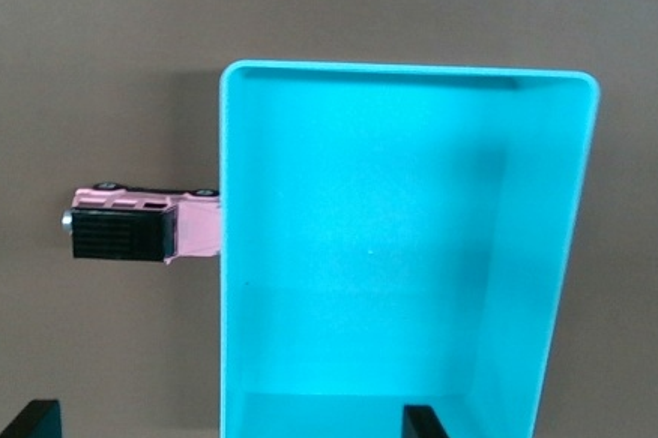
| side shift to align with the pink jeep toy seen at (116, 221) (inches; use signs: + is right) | -4 |
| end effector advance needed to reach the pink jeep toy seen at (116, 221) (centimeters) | 28 |
